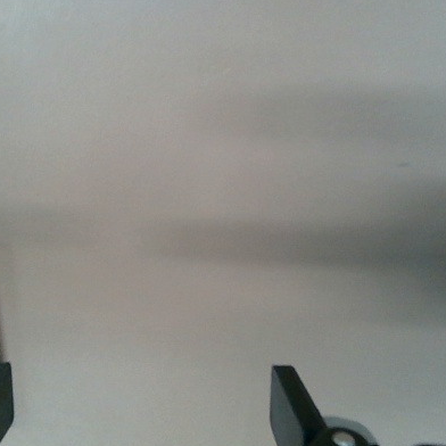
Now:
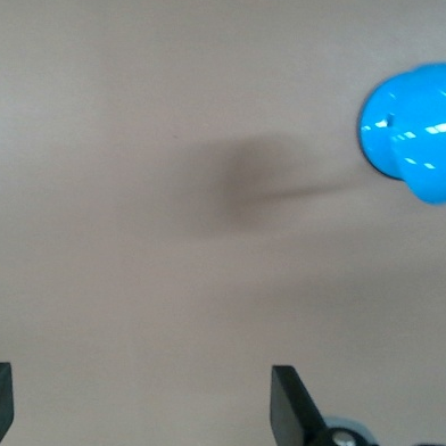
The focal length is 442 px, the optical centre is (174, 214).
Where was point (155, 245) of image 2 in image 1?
[314, 321]
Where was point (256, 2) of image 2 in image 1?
out of view
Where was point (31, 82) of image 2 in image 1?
[168, 28]
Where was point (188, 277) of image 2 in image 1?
[350, 370]
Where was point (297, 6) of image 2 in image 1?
out of view
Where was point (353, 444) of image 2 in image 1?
on the gripper
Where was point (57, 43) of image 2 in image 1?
out of view
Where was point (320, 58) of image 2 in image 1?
out of view
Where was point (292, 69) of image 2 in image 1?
out of view
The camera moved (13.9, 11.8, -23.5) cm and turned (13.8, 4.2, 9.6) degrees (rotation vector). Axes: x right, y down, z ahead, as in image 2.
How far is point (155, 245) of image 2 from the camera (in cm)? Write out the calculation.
In image 1: (314, 321)
Lens distortion: small
With the camera's turn undone = (314, 321) rotated by (-13.8, -4.2, -9.6) degrees = (315, 414)
Shift in y = 414 - 245 = 169 px
Pixels from centre = 414 - 214 = 200 px
Depth = (focal length * move down - pixels from centre * move ahead) / shift = (442 * 11.8 - 200 * (-23.5)) / 169 = (5215.6 - (-4700)) / 169 = 9915.6 / 169 = 58.7 cm
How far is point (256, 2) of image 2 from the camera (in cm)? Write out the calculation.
In image 1: out of view, so can't triangulate
Depth by eye ≈ 54.9 cm
